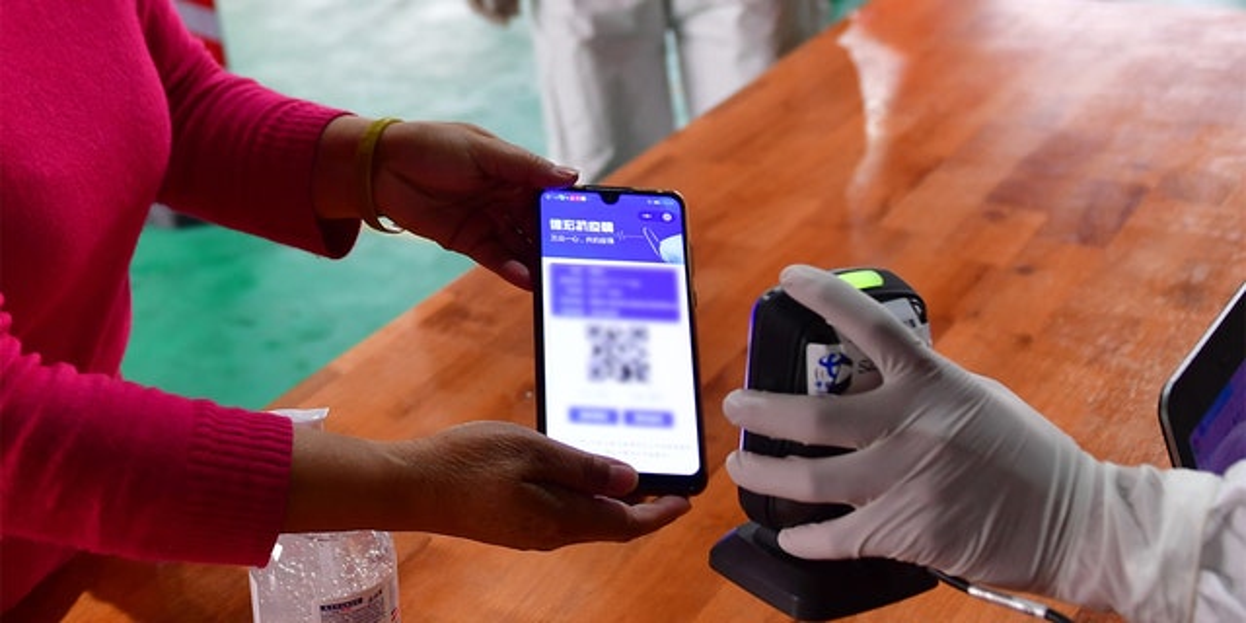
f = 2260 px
the smartphone observed depth	112.1 centimetres
farthest of the surface at column 182, row 460 and the gold bangle bracelet	the gold bangle bracelet
the surface at column 803, row 329 distance from viewpoint	97.2 centimetres
the surface at column 454, row 320 distance from lens	135.1 centimetres
spatial distance the smartphone at pixel column 620, row 331 to the gold bangle bracelet at pixel column 368, row 172	19.5 centimetres
